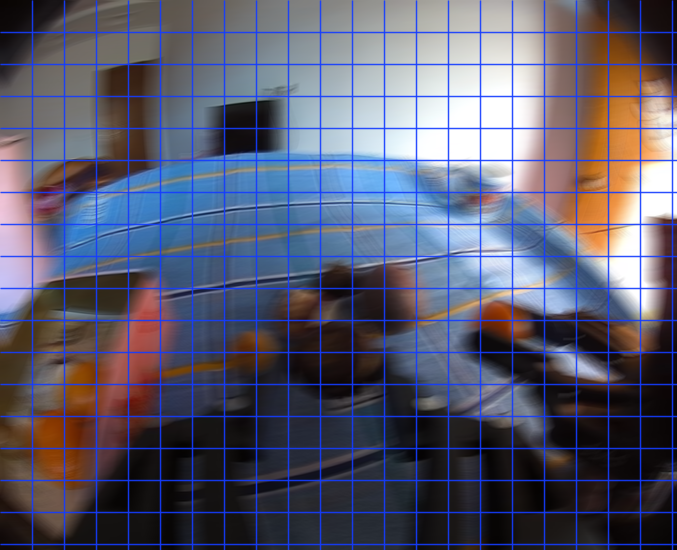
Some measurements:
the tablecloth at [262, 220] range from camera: 305 millimetres
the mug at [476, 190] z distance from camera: 364 millimetres
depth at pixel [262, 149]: 1448 millimetres
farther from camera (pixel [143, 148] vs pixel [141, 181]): Pixel [143, 148]
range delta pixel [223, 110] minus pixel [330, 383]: 1379 millimetres
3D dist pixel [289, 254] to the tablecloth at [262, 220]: 86 millimetres
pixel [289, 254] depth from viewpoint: 252 millimetres
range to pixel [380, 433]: 124 millimetres
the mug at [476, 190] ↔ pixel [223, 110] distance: 1936 millimetres
